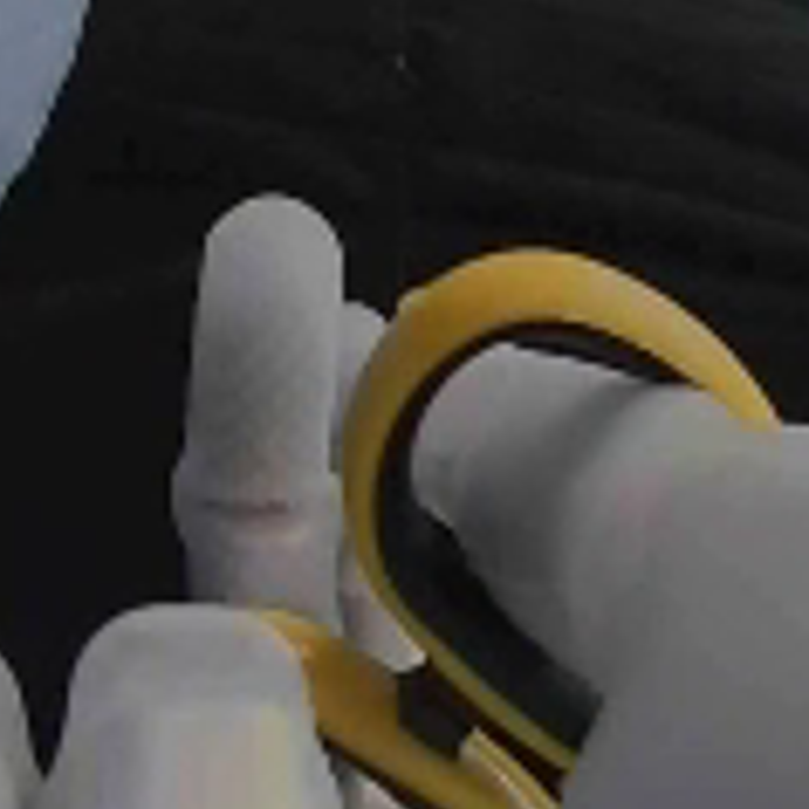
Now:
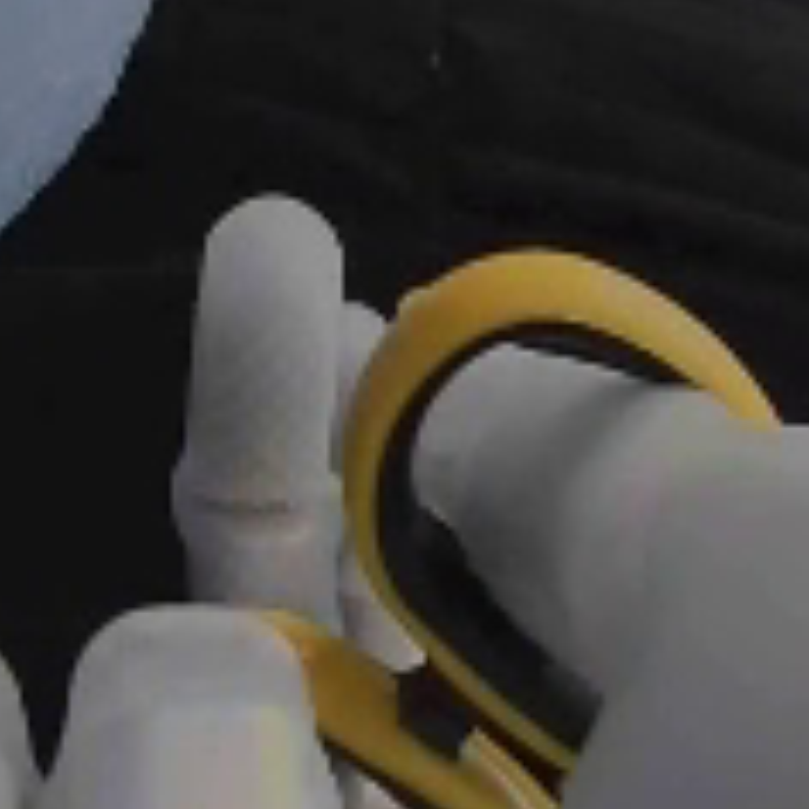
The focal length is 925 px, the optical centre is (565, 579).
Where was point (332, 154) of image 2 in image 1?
[298, 162]
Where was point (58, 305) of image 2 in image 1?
[25, 326]
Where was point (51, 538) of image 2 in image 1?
[23, 563]
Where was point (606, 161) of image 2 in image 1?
[575, 159]
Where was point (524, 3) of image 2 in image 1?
[490, 3]
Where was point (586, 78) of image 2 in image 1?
[553, 77]
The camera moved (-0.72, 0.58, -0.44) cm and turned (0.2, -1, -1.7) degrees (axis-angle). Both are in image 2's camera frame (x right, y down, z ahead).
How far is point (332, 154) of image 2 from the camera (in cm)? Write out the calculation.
Same point in image 1: (298, 162)
Lens distortion: too large to triangulate
Estimated depth ≈ 92.1 cm
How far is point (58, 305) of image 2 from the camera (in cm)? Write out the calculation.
Same point in image 1: (25, 326)
Lens distortion: too large to triangulate
Estimated depth ≈ 74.0 cm
